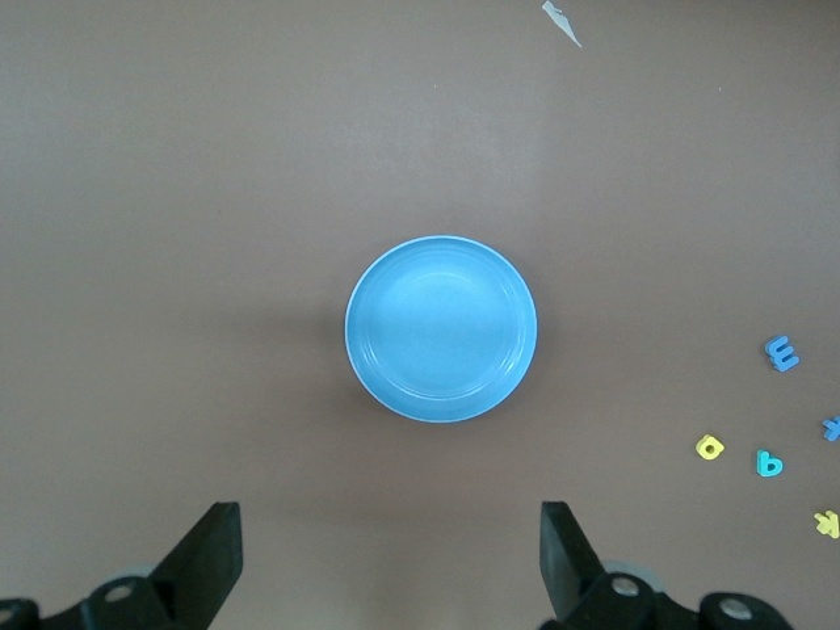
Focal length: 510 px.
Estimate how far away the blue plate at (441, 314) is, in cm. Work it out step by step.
True size ≈ 19.6 cm
Opposite edges: (345, 329), (536, 329)
Size in pixels = 536 − 345 = 191 px
Depth = focal length × true size / size in pixels = 510 × 19.6 / 191 = 52.3 cm
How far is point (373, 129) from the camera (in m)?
0.508
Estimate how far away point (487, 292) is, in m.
0.534
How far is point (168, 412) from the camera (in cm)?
56.1
